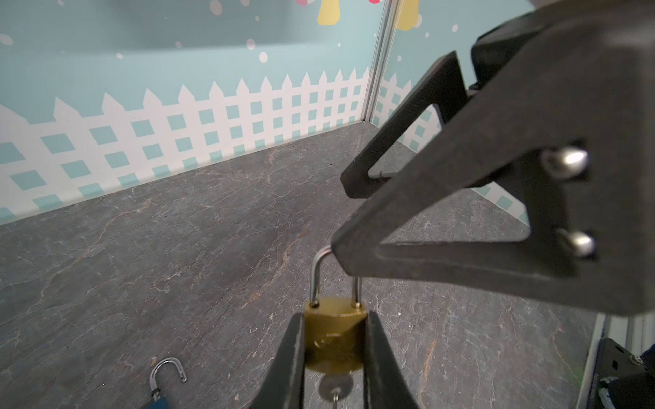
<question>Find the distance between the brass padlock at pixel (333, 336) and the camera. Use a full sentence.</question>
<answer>The camera sees the brass padlock at pixel (333, 336) at a depth of 80 mm.</answer>
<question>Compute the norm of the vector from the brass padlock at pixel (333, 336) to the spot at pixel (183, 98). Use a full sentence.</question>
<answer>A string stretched from the brass padlock at pixel (333, 336) to the spot at pixel (183, 98) would measure 558 mm.</answer>
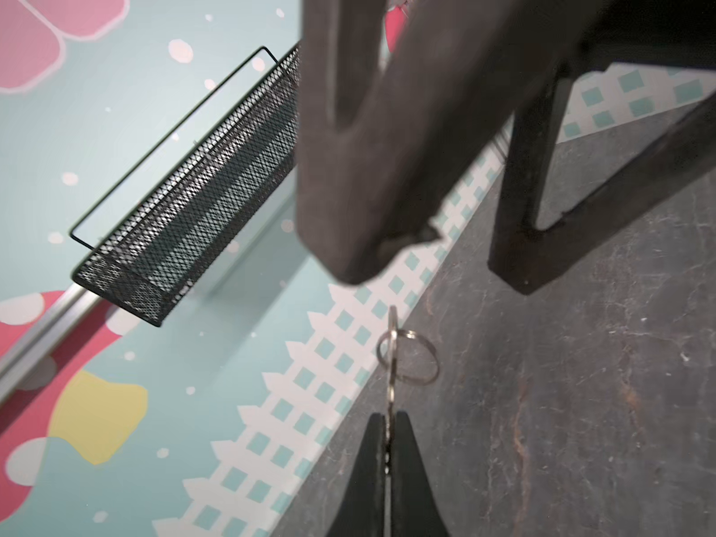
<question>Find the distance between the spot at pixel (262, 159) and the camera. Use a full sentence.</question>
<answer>The camera sees the spot at pixel (262, 159) at a depth of 439 mm.</answer>
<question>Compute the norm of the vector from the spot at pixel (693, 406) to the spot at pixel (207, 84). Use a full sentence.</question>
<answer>A string stretched from the spot at pixel (693, 406) to the spot at pixel (207, 84) would measure 689 mm.</answer>
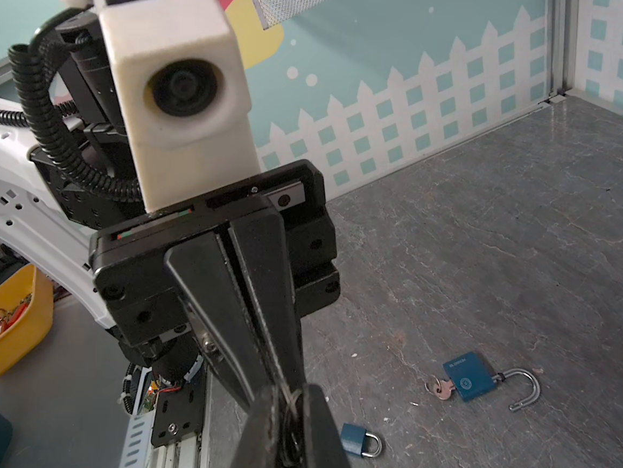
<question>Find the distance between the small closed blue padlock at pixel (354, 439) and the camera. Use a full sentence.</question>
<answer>The camera sees the small closed blue padlock at pixel (354, 439) at a depth of 390 mm.</answer>
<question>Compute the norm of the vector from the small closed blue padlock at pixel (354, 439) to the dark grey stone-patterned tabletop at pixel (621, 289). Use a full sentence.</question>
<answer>A string stretched from the small closed blue padlock at pixel (354, 439) to the dark grey stone-patterned tabletop at pixel (621, 289) would measure 320 mm.</answer>
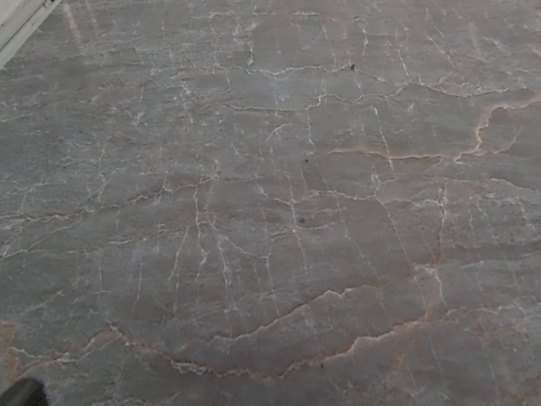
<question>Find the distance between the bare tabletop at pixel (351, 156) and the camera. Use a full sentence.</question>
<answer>The camera sees the bare tabletop at pixel (351, 156) at a depth of 268 mm.</answer>
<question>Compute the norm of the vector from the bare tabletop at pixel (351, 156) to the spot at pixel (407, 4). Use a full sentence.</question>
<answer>A string stretched from the bare tabletop at pixel (351, 156) to the spot at pixel (407, 4) would measure 148 mm.</answer>
